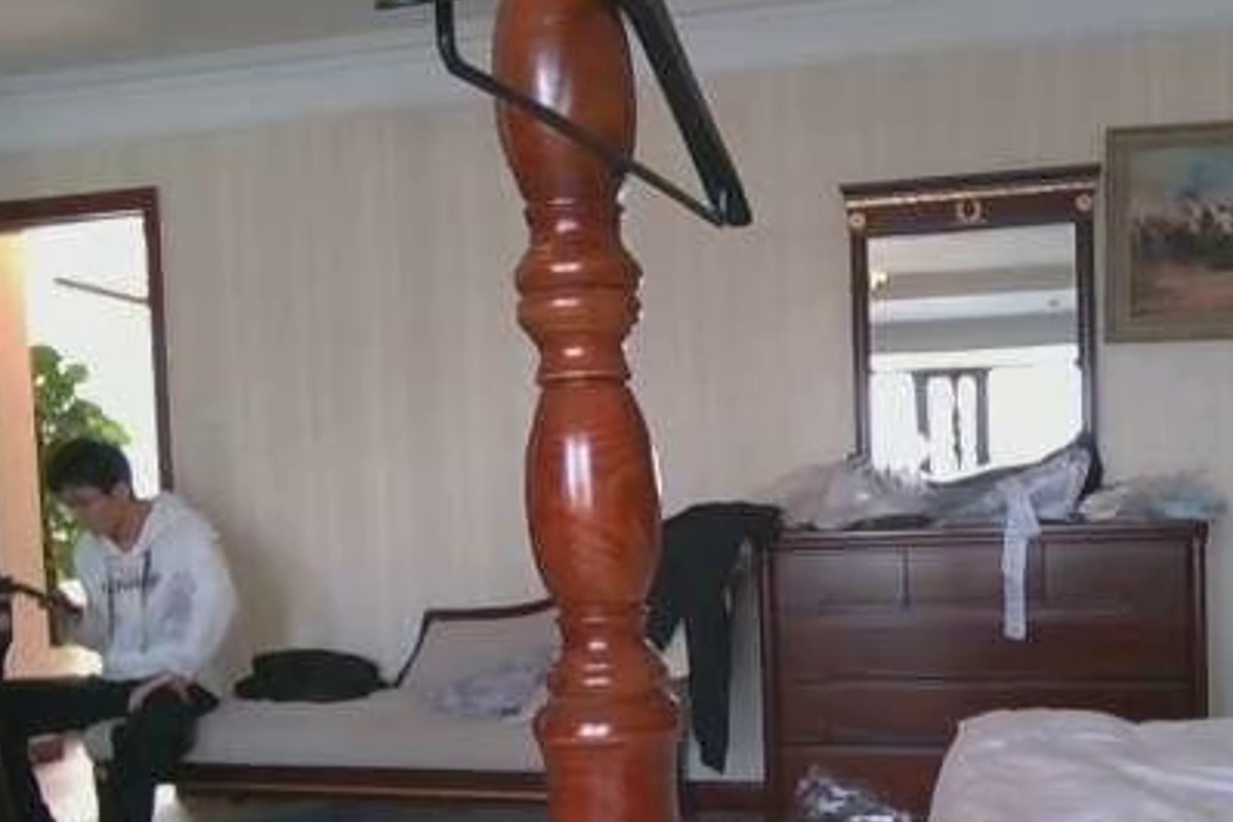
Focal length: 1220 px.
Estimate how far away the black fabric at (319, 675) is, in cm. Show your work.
Physical size ≈ 41.4 cm
Opposite edges: (248, 675), (378, 675)
Size in pixels = 378 − 248 = 130 px
Depth = focal length × physical size ÷ size in pixels = 1220 × 41.4 ÷ 130 = 388.5 cm
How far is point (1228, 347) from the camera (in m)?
3.511
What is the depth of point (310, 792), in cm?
339.3
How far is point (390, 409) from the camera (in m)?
4.045
